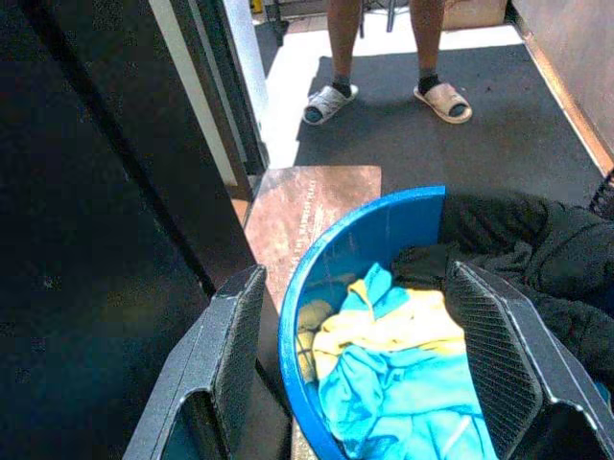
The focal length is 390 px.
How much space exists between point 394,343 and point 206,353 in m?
0.352

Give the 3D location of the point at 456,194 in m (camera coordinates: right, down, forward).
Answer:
(0.151, -0.038, 0.406)

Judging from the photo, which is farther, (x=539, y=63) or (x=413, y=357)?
(x=539, y=63)

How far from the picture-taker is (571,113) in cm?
126.4

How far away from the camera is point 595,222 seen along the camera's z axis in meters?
0.344

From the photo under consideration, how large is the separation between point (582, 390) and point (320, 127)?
141.2 centimetres

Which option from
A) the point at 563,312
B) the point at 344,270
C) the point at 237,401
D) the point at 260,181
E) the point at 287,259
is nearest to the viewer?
the point at 237,401

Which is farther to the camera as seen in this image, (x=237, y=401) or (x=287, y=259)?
(x=287, y=259)

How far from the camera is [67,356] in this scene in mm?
184

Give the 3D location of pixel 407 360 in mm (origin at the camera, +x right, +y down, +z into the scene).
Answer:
(96, 128, 389)

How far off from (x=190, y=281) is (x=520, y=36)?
1883 mm

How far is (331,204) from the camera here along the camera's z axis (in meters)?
1.155

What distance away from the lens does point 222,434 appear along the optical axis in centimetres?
7.5

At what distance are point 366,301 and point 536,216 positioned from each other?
0.620 feet

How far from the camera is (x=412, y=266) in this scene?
446 mm

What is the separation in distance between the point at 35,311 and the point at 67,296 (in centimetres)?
1.9

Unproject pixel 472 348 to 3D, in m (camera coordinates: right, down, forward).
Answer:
(0.041, 0.030, 0.100)

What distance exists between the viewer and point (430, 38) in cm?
128.8

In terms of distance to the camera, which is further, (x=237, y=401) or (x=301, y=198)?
(x=301, y=198)

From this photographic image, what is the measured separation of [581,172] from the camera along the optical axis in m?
1.117

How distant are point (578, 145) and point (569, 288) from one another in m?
1.080

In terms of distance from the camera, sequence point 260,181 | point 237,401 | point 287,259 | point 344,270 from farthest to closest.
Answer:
point 260,181 → point 287,259 → point 344,270 → point 237,401

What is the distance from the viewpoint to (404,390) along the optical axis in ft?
1.260
